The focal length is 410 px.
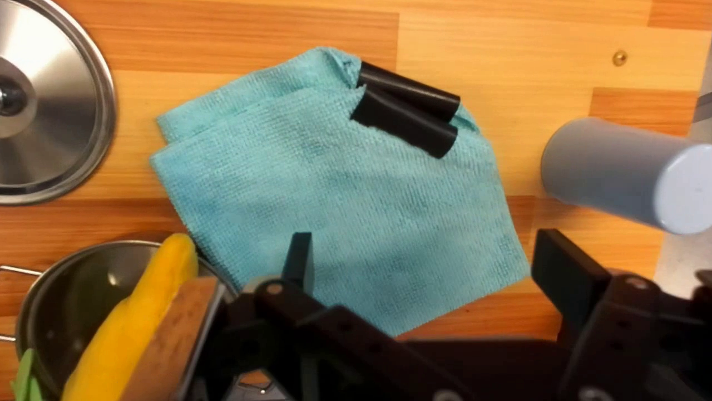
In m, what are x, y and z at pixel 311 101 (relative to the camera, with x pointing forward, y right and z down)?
(0.202, -0.022, -0.050)

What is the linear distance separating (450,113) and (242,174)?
111 millimetres

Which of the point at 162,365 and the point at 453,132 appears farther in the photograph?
the point at 453,132

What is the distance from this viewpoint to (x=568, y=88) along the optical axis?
234 millimetres

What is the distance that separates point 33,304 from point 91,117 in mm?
91

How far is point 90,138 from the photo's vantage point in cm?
20.2

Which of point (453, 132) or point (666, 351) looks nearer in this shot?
point (666, 351)

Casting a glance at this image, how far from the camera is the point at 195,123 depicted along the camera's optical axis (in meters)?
0.206

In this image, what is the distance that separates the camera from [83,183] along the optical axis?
0.698 feet

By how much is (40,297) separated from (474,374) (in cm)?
19.9

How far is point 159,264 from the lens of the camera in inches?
6.99

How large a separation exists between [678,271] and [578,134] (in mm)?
996

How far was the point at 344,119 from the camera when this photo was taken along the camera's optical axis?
0.670ft

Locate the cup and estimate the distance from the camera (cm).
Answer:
[606, 167], 19.9 cm

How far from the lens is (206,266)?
0.662 ft

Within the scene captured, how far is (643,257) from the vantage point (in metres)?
0.277

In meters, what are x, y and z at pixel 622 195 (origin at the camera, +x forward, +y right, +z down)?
(0.190, 0.124, -0.003)
